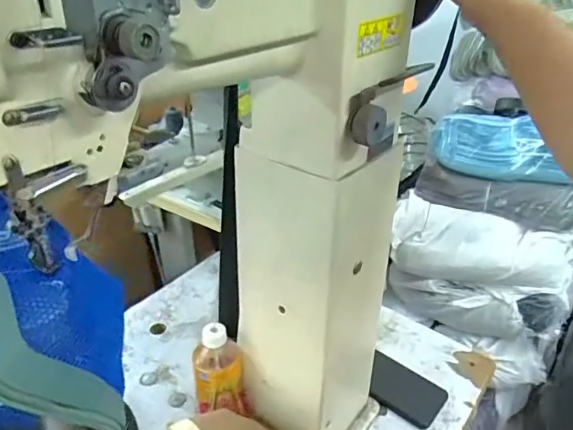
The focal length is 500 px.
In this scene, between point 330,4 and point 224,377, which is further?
point 224,377

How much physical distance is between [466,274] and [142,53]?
1.279 meters

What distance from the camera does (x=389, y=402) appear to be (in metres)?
0.800

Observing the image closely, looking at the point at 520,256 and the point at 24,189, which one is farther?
the point at 520,256

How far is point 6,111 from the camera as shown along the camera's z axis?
0.816 feet

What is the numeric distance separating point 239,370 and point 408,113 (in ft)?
4.994

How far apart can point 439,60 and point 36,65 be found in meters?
1.378

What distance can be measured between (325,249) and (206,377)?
27.4 centimetres

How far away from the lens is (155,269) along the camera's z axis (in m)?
1.519

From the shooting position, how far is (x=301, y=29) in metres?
0.409

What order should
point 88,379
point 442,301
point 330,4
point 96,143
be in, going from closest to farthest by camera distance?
1. point 96,143
2. point 88,379
3. point 330,4
4. point 442,301

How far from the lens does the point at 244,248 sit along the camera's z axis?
584mm

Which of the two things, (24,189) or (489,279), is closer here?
(24,189)

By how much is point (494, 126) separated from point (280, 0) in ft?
3.633

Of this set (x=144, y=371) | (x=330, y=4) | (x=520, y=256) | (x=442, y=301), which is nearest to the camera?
(x=330, y=4)

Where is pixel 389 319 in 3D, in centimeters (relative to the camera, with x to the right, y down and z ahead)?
(20.4, 20.5, 97.1)

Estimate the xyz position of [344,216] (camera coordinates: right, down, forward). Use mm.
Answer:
(63, 1, 531)

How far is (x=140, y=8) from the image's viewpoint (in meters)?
0.271

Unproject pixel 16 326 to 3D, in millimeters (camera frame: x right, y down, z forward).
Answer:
(-158, 65, 301)

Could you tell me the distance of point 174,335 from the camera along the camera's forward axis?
3.002 ft

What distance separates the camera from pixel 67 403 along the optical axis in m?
0.317

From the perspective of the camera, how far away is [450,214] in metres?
1.416

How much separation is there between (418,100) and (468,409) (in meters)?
1.328
